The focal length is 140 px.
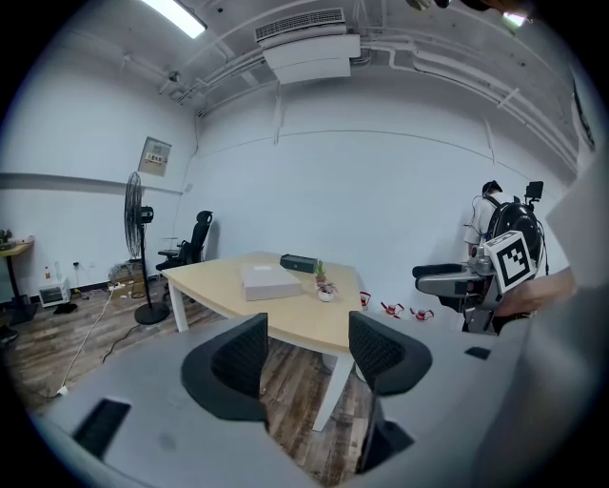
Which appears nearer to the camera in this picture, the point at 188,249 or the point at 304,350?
the point at 304,350

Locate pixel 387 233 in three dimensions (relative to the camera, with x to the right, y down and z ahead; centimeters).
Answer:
(73.9, -9.7, 120.9)

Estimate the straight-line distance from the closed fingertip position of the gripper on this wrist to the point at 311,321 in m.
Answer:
0.371

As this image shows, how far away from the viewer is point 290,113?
1410mm

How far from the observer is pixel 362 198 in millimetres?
1257

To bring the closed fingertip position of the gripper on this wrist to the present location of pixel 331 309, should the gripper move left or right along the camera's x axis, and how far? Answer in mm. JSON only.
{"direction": "right", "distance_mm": 86}

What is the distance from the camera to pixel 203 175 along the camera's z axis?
1.862 metres

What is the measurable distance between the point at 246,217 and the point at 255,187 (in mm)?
378

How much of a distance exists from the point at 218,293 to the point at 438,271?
0.695 metres

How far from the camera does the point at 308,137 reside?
1.368 metres

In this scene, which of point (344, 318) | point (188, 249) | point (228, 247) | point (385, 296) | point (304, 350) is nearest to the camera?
point (344, 318)

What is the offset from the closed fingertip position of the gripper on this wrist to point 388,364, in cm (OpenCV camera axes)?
(3.0, 0.3, -6.0)

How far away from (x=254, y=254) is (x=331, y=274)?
0.767m

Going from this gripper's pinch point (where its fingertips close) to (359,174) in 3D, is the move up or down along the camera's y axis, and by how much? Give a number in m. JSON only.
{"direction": "up", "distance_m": 0.709}

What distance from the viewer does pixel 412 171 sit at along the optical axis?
1.097 meters

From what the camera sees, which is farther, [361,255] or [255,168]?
[255,168]

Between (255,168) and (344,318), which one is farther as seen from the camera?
(255,168)

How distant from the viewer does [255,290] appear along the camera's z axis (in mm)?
506

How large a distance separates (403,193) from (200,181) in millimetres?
2752

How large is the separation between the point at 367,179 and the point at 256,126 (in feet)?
5.261

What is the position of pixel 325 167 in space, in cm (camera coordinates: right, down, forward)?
(19.3, -76.8, 133.7)

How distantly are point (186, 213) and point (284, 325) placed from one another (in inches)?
104.75

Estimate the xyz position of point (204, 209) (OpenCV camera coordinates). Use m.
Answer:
(-1.549, -0.522, 1.873)

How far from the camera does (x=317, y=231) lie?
1.400 m

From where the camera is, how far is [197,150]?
1.902 meters

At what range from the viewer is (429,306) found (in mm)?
1100

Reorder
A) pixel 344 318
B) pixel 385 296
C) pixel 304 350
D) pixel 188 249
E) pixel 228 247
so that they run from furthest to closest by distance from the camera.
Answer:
pixel 228 247 → pixel 188 249 → pixel 385 296 → pixel 304 350 → pixel 344 318
